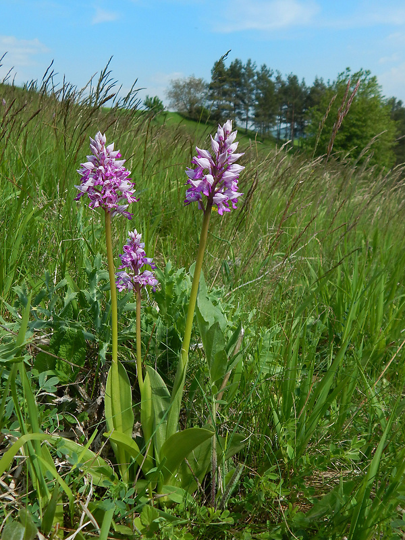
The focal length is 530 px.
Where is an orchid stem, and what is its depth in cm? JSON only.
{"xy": [192, 300], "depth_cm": 40.6}
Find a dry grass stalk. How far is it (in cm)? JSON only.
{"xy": [342, 114], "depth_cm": 59.7}
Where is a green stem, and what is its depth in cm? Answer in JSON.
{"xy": [114, 347], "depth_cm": 43.7}
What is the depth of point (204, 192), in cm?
39.3
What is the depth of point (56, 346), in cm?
51.1
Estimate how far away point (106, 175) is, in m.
0.422
